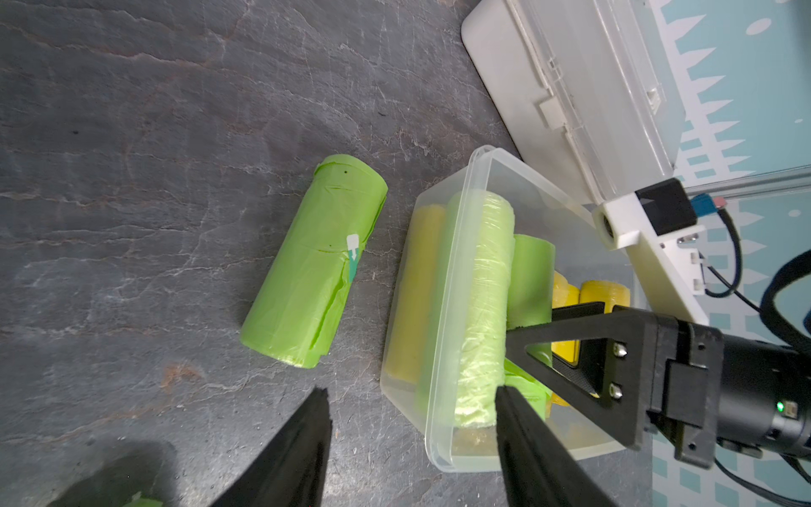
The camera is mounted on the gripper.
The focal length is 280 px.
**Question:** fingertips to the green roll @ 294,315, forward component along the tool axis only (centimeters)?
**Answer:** Around 6.3 cm to go.

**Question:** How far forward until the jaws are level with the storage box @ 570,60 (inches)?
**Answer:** Approximately 10.0 in.

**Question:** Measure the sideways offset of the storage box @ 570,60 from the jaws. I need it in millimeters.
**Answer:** For the storage box @ 570,60: 154 mm right.

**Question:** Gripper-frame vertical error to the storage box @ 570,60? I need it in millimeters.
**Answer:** Go 114 mm up.

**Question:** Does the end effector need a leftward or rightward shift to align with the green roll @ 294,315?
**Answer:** That's left.

